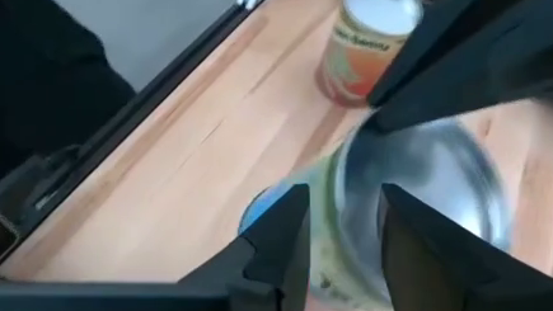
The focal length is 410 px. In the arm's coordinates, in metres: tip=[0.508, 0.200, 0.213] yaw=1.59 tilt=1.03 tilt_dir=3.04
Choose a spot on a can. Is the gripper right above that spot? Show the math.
Can: pixel (380, 8)
Where the gripper would land: (333, 221)
Offset right in the image ≈ 0.069 m
Offset up in the image ≈ 0.233 m
Image right, in the arm's axes = (cos(yaw), sin(yaw)) = (cos(1.59), sin(1.59)) = (-0.019, 1.000)
Image up, in the arm's axes = (-sin(yaw), cos(yaw)) = (-1.000, -0.019)
Move = offset right × image right + offset up × image up = 0.069 × (-0.019, 1.000) + 0.233 × (-1.000, -0.019) = (-0.234, 0.065) m
Goal = tip + move = (0.508, 0.200) + (-0.234, 0.065) = (0.274, 0.265) m
Distance to move = √((-0.234)² + 0.065²) = 0.243 m
Lined up (within 0.02 m)? 0.243 ≥ 0.02, so no
